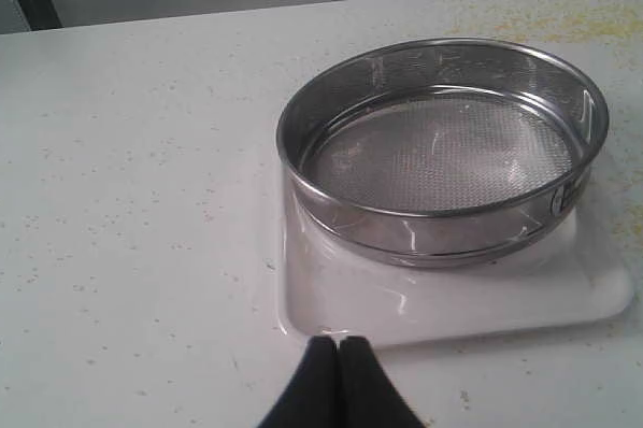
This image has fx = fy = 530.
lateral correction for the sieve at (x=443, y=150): right
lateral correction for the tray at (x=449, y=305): right
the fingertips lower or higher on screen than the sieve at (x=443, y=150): lower
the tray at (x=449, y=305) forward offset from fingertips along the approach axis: 16 centimeters
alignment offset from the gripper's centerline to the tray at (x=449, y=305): right 7 centimeters / down 7 centimeters
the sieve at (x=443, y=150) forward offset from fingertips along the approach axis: 29 centimeters
